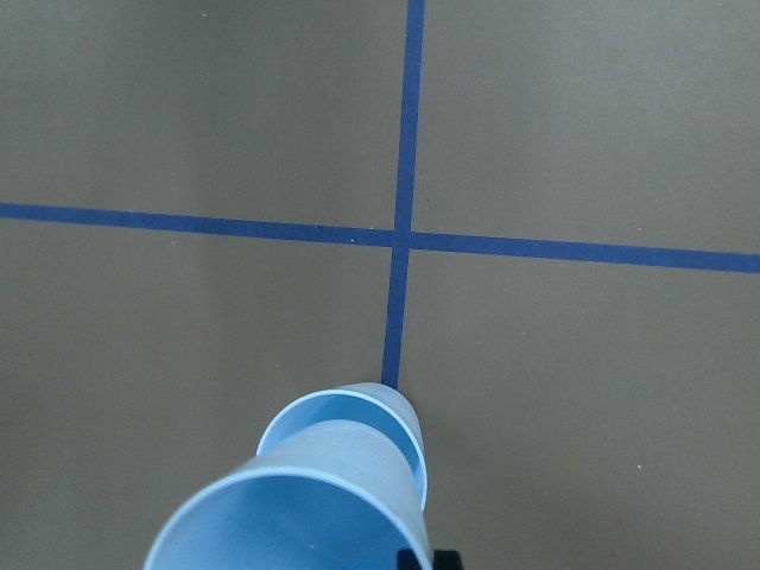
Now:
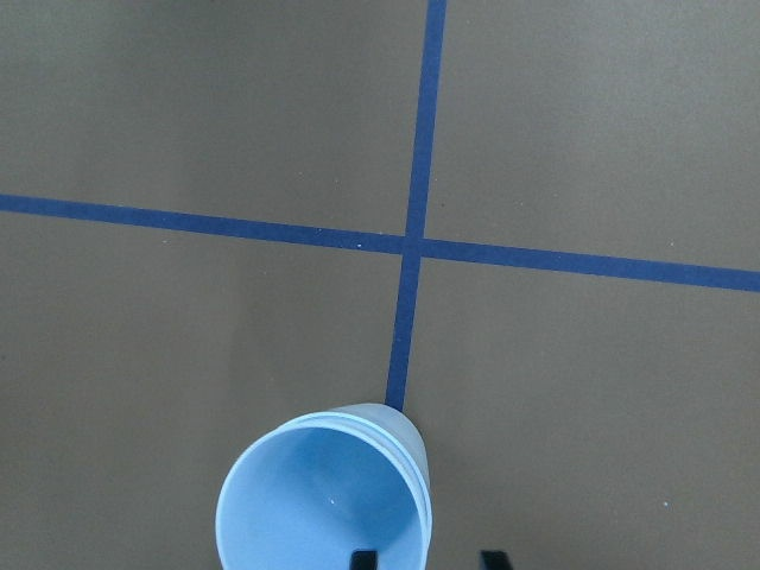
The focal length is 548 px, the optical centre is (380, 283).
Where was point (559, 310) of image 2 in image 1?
[538, 293]
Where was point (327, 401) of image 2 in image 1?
[328, 384]
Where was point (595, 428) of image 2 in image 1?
[573, 399]
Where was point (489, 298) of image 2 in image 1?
[473, 285]
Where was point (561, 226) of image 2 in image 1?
[537, 216]
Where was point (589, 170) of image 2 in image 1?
[561, 163]
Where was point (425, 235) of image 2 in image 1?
[413, 229]
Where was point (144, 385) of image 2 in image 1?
[160, 375]
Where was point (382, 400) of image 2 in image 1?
[379, 380]
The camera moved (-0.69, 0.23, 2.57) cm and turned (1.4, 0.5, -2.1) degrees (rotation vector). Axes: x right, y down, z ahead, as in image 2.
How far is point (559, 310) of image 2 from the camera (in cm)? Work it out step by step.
Same point in image 1: (538, 293)
Lens distortion: small
Without the rotation = (538, 293) rotated by (-1.4, -0.5, 2.1) degrees = (532, 312)
Shift in x = 532 - 559 = -27 px
Pixels from centre = 532 - 380 = 152 px
Depth = (focal length * move right - pixels from centre * move ahead) / shift = (548 * (-0.69) - 152 * 2.57) / (-27) = (-378.12 - 390.64) / (-27) = -768.76 / (-27) = 28.5 cm
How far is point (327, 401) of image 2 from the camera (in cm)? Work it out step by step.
Same point in image 1: (328, 384)
Lens distortion: small
Without the rotation = (328, 384) rotated by (-1.4, -0.5, 2.1) degrees = (319, 396)
Shift in x = 319 - 327 = -8 px, too small to triangulate
Depth ~ 29.5 cm
